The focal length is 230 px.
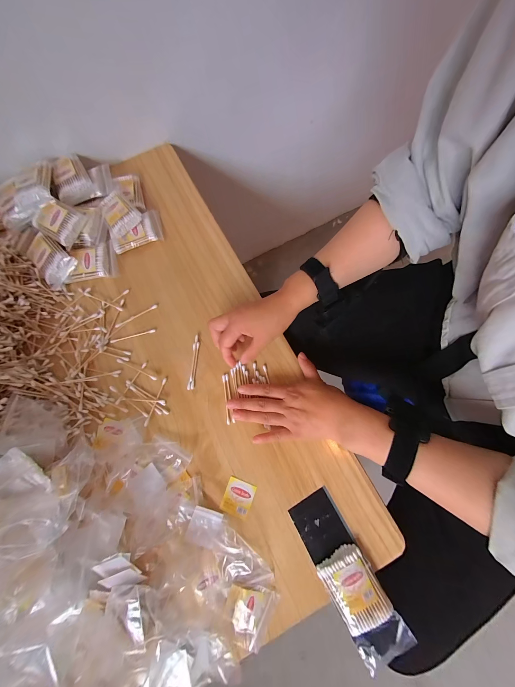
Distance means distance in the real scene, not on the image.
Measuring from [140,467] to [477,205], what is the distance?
46.7 centimetres

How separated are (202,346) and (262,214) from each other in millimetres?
649

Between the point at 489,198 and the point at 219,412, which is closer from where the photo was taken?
the point at 489,198

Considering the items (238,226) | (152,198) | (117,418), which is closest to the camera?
(117,418)

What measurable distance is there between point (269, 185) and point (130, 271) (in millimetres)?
549

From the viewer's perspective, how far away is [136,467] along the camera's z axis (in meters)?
0.321

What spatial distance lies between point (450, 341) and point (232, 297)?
12.17 inches

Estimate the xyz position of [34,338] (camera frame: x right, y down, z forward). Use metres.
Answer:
(-0.354, -0.009, 0.366)

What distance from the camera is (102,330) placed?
14.35 inches

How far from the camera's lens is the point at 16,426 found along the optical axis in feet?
1.033

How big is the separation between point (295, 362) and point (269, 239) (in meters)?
0.730

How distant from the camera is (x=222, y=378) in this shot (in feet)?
1.146

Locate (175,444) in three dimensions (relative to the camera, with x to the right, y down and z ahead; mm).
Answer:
(-117, 144, 330)

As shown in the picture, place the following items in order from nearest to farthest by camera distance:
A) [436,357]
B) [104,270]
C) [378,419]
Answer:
[378,419], [436,357], [104,270]

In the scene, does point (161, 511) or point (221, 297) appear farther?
point (221, 297)

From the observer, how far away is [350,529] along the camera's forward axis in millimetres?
302

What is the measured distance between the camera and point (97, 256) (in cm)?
38.5

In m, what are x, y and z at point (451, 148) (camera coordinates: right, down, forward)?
(0.164, -0.165, 0.195)

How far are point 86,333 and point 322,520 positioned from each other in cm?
44.9

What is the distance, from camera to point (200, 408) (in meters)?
0.343

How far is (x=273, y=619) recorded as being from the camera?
28.2 centimetres

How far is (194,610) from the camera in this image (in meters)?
0.286
